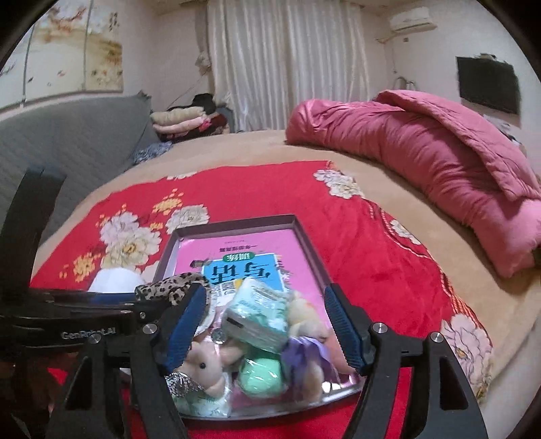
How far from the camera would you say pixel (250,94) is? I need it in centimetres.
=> Maybe 230 cm.
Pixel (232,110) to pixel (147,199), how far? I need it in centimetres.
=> Straight line: 228 cm.
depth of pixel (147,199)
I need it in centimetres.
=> That's 57 cm.
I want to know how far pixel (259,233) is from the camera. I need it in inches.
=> Close to 15 in.
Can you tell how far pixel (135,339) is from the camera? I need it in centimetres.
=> I'd estimate 6 cm.
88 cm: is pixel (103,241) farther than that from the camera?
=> No.
